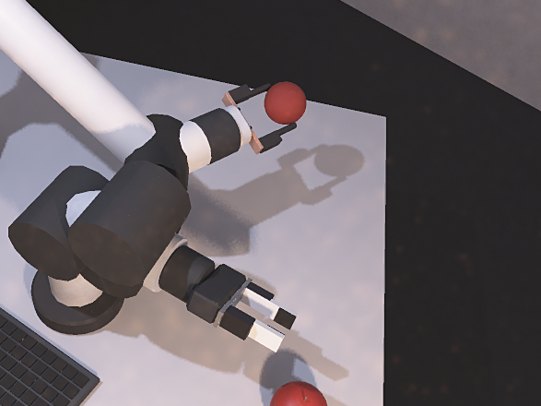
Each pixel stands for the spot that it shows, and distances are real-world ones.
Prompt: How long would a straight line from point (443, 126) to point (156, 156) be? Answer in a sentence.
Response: The distance is about 203.6 cm.

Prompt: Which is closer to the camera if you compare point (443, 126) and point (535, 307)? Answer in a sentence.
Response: Point (535, 307) is nearer.

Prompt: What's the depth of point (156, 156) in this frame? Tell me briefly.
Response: Depth: 77.0 cm.

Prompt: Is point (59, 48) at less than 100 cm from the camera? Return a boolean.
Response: True

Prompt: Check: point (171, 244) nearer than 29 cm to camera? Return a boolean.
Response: False

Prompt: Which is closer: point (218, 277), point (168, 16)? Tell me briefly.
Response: point (218, 277)

